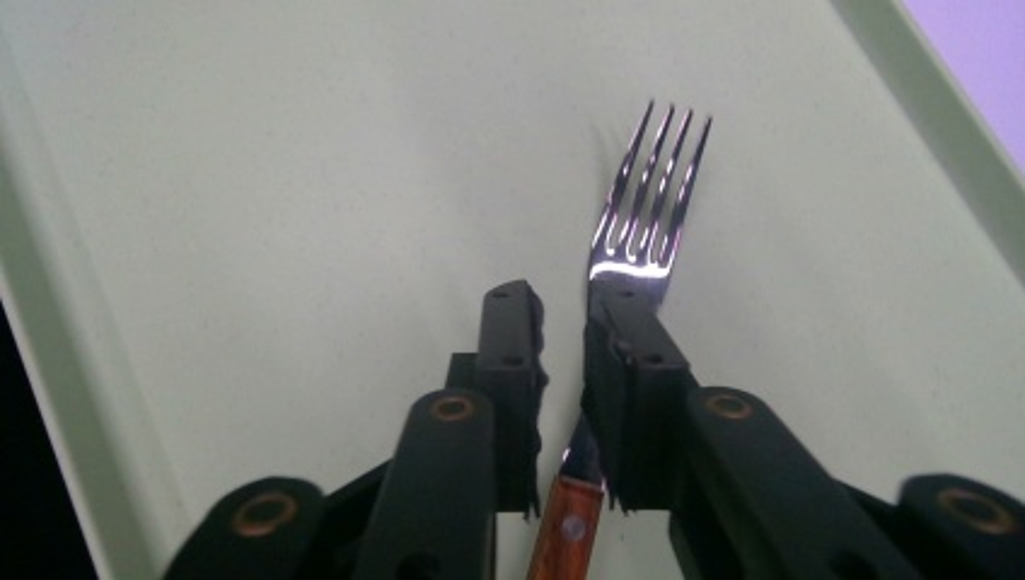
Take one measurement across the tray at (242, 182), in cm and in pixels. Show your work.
True size ≈ 27.2 cm
Opposite edges: (95, 270), (1009, 270)
Apparent size = 1009 - 95 = 914 px
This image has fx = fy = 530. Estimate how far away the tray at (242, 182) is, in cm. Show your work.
Distance from the camera = focal length * true size / apparent size = 530 * 27.2 / 914 = 15.8 cm
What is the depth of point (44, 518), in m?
0.135
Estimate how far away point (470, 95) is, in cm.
16.5
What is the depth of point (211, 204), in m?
0.154
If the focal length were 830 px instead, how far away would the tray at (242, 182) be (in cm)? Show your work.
Distance from the camera = focal length * true size / apparent size = 830 * 27.2 / 914 = 24.7 cm
